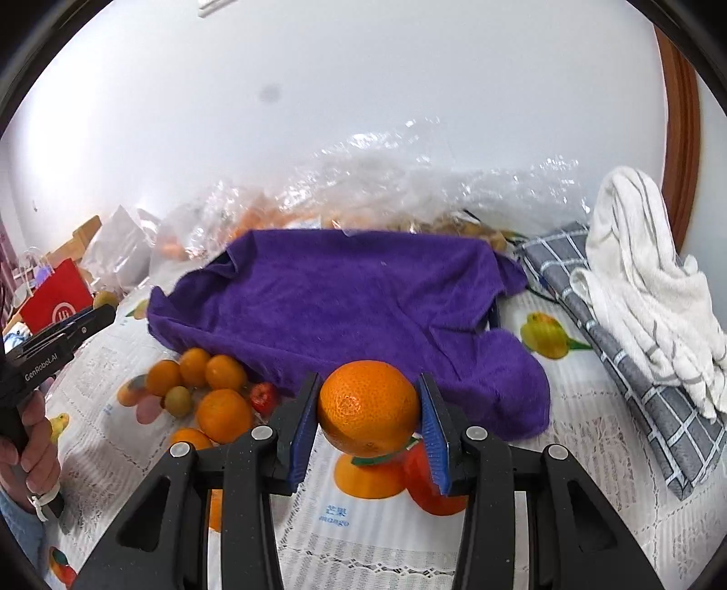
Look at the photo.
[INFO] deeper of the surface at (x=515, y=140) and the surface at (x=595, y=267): the surface at (x=515, y=140)
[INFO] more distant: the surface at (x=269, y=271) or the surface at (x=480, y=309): the surface at (x=269, y=271)
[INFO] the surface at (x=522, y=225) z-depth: 32.3 centimetres
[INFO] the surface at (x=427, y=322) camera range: 23.7 centimetres
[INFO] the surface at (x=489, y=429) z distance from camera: 14.7 centimetres
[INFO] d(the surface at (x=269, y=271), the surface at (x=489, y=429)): 30.2 centimetres
